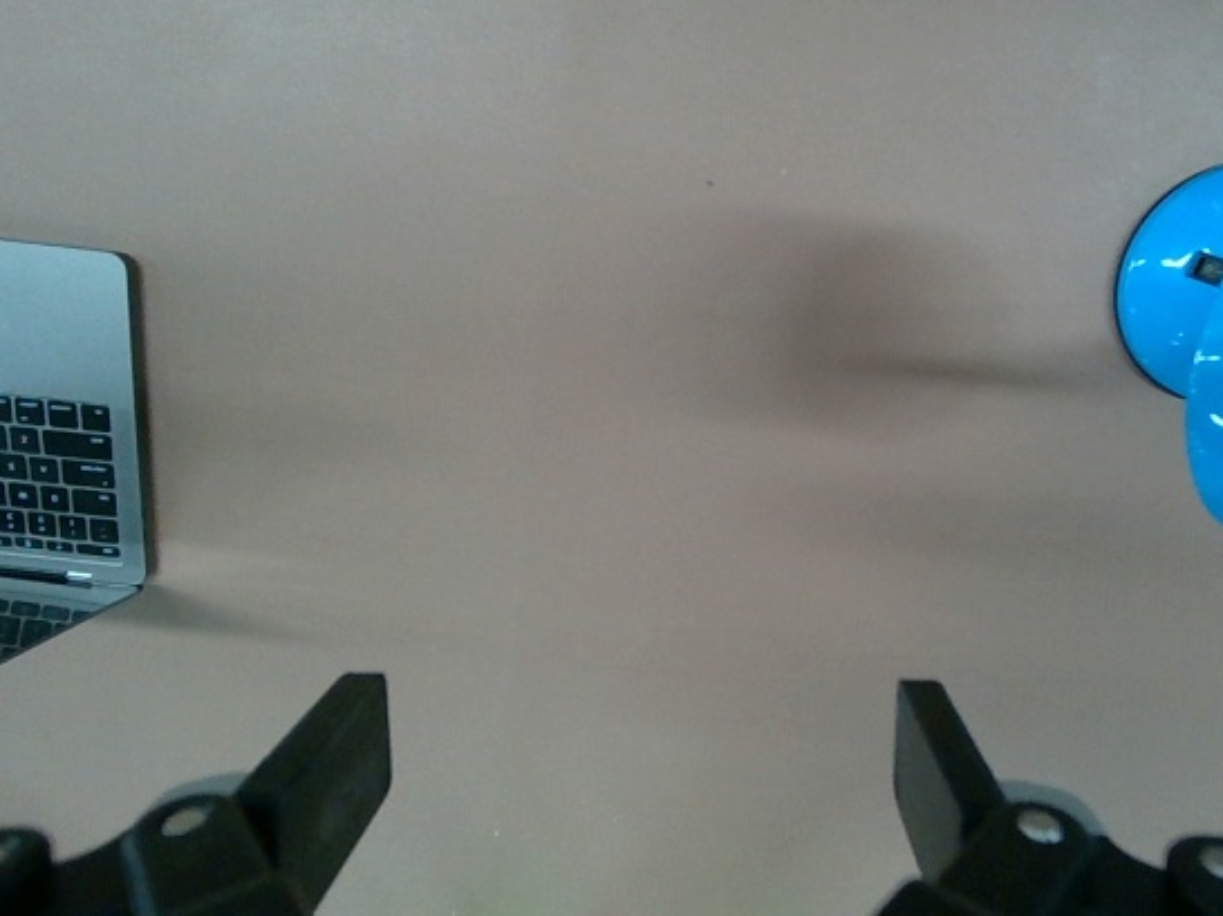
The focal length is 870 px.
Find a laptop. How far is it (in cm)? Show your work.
Pixel: (66, 440)
Edge pixels: (67, 247), (67, 628)
Apparent span = 628 - 247 = 381 px
Actual span: about 21.7 cm
Distance from the camera = focal length * actual span / apparent span = 870 * 21.7 / 381 = 49.6 cm
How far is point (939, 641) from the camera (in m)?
0.56
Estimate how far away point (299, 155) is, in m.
0.48
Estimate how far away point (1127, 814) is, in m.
0.59
